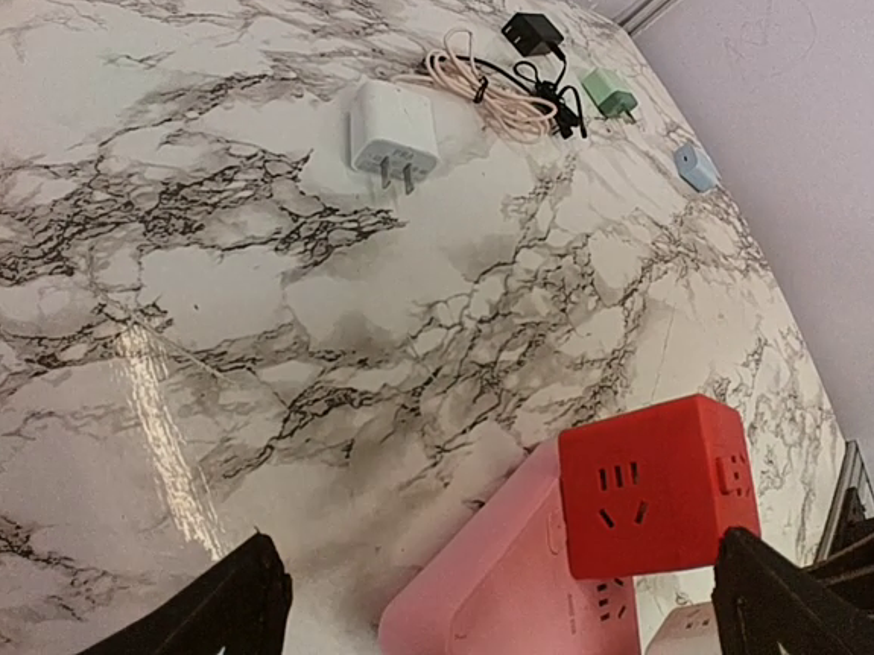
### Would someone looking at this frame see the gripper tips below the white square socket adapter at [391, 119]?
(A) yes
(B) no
A

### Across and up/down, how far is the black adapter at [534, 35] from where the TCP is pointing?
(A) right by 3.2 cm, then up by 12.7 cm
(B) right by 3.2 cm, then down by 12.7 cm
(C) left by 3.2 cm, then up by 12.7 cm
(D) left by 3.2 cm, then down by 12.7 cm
A

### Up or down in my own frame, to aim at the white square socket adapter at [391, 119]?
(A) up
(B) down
A

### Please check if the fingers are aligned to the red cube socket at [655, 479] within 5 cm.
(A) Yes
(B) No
B

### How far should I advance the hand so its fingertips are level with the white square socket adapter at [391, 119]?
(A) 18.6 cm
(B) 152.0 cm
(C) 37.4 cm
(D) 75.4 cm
A

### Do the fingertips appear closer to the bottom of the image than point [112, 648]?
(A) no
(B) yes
A

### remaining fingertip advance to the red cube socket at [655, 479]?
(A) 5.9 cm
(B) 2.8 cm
A

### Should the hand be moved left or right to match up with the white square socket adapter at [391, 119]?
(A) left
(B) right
A

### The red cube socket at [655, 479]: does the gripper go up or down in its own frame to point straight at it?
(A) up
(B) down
B

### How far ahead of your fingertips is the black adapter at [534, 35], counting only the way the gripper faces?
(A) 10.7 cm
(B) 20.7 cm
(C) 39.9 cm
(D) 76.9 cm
C

